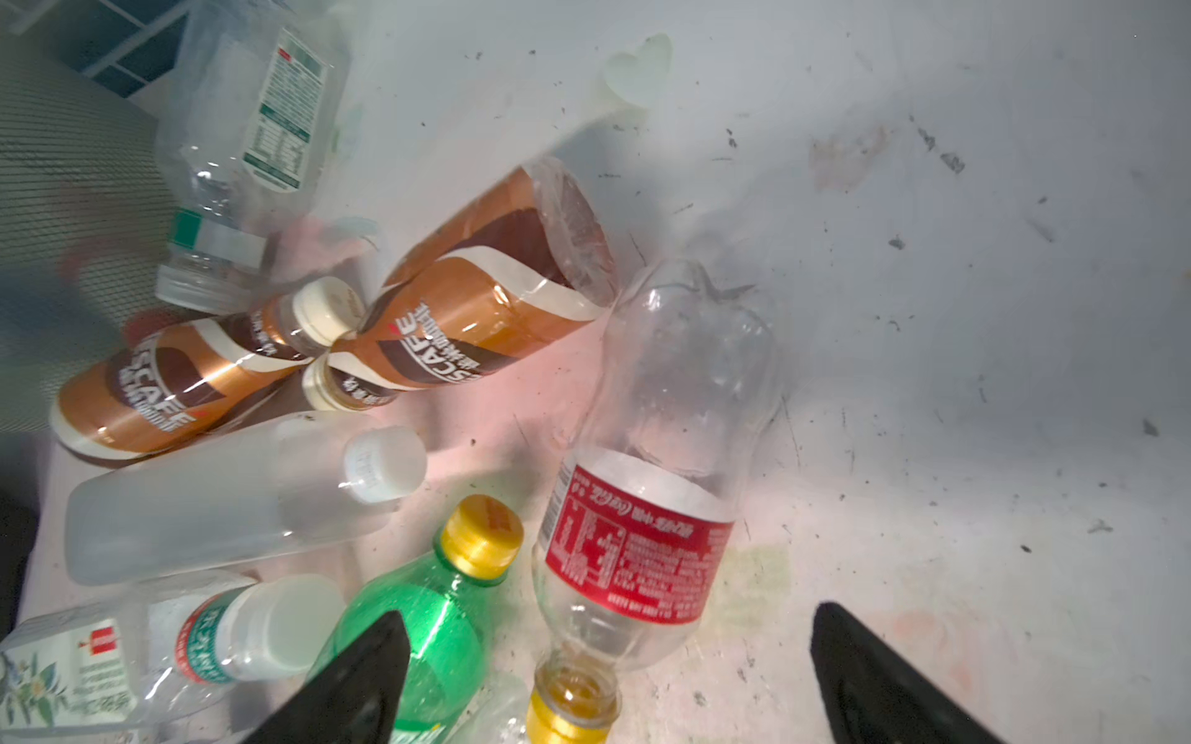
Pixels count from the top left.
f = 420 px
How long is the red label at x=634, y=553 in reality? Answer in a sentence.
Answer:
Based on the photo, the length of the red label at x=634, y=553 is estimated at 5 cm.
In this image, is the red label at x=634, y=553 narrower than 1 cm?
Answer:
No.
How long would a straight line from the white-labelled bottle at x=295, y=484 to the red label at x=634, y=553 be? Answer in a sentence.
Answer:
Taking depth into account, the white-labelled bottle at x=295, y=484 and the red label at x=634, y=553 are 15 cm apart.
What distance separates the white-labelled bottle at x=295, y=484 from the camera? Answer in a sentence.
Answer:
The camera sees the white-labelled bottle at x=295, y=484 at a depth of 18 cm.
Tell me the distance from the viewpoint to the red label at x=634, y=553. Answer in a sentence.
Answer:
The distance from the camera to the red label at x=634, y=553 is 12 cm.
